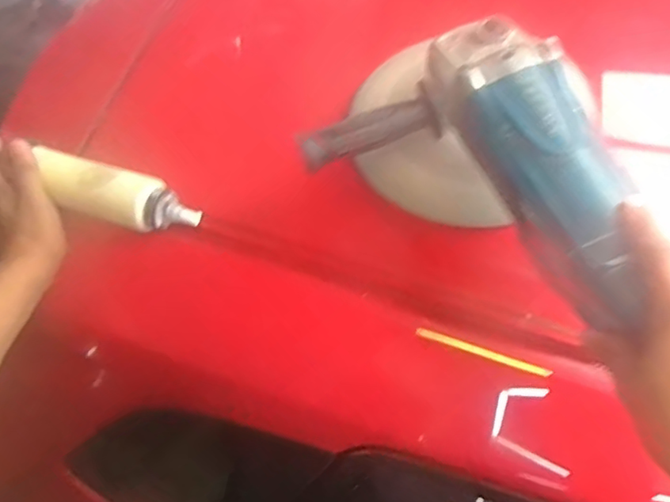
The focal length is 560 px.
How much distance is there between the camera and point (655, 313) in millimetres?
328

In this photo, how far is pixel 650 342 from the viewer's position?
0.325 meters

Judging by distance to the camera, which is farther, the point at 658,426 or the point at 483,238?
the point at 483,238

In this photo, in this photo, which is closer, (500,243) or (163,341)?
(500,243)

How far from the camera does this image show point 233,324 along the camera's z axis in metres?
0.560

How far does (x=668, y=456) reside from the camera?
297mm

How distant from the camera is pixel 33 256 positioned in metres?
0.556

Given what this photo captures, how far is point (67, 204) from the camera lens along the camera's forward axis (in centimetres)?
55.3

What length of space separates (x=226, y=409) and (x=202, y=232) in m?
0.181

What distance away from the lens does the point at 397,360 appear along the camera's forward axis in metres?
0.513

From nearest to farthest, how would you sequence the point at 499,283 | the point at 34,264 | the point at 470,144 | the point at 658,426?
1. the point at 658,426
2. the point at 470,144
3. the point at 499,283
4. the point at 34,264

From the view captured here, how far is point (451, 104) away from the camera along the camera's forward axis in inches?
17.38

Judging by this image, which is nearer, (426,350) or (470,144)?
(470,144)

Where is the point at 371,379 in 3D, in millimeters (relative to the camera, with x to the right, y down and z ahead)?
(33, 119, 513)

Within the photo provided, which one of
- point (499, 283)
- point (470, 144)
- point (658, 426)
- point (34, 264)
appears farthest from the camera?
point (34, 264)

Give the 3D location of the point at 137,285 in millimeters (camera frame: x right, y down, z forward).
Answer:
(-207, 36, 584)

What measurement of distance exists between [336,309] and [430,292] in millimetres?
91

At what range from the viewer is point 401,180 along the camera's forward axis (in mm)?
561

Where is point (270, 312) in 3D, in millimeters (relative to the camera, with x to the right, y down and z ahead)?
(-63, 60, 548)

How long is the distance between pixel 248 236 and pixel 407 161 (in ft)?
0.575

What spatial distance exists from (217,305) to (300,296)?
8.8 centimetres

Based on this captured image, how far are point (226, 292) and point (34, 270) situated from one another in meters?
0.190

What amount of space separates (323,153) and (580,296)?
223 mm
